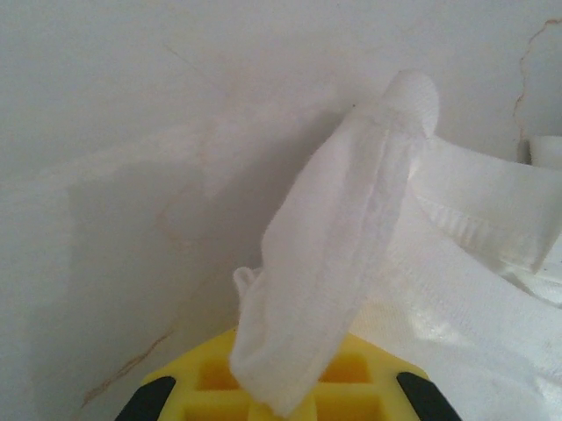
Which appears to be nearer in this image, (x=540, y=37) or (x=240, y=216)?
(x=240, y=216)

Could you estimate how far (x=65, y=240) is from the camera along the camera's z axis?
0.08 m

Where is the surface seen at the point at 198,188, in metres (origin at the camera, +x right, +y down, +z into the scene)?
(-0.022, -0.006, 0.090)

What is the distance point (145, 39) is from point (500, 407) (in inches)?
6.14

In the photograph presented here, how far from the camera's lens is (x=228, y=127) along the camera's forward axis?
0.305 feet

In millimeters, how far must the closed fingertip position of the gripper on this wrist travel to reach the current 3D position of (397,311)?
36

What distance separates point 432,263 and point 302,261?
61mm

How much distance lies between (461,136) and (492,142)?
0.02m

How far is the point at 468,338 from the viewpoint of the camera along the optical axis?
110 millimetres

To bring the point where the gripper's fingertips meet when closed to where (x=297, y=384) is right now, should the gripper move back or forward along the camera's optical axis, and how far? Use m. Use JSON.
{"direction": "back", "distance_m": 0.034}

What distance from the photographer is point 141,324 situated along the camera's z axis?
0.09 m

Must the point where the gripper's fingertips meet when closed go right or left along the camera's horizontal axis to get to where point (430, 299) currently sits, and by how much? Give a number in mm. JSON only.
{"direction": "right", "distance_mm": 45}

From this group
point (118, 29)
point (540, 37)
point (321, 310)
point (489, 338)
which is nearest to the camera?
point (321, 310)

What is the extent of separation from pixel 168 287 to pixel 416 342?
3.01 inches

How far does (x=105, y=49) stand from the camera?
0.08 metres

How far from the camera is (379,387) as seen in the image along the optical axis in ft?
0.20

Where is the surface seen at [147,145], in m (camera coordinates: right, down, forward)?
(-0.033, -0.016, 0.086)

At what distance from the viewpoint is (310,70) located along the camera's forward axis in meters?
0.10

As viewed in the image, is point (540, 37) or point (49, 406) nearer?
point (49, 406)

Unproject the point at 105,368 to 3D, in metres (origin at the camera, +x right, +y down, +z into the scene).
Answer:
(-0.043, 0.039, 0.083)

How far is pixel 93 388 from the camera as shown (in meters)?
0.08

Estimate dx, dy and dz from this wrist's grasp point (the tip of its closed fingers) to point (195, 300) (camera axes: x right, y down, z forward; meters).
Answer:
(-0.024, -0.011, -0.003)

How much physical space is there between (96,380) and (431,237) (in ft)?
0.33

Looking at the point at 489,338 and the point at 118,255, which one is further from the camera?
the point at 489,338

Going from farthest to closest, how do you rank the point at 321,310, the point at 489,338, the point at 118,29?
1. the point at 489,338
2. the point at 118,29
3. the point at 321,310

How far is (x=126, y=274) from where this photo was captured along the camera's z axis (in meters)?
0.09
